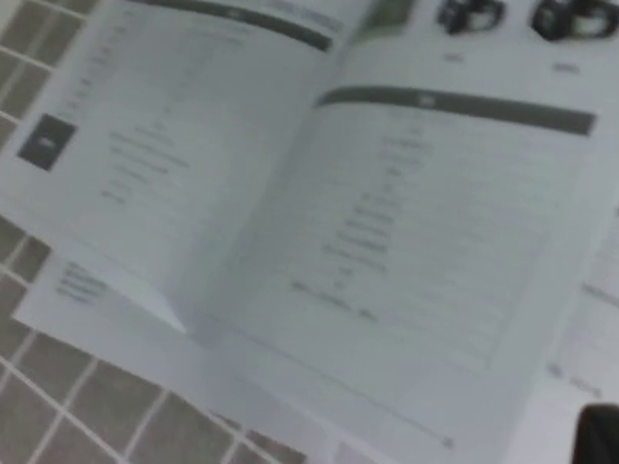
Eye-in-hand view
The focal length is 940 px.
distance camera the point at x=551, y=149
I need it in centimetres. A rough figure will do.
It's 31 centimetres away.
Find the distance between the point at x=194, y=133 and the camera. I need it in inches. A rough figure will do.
About 18 inches.
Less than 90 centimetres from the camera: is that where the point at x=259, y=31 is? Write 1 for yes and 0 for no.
1
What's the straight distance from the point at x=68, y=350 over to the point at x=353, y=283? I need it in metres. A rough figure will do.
~0.19 metres
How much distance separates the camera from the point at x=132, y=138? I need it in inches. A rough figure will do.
It's 19 inches away.
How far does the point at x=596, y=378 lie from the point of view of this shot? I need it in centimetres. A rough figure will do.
Its depth is about 33 centimetres.
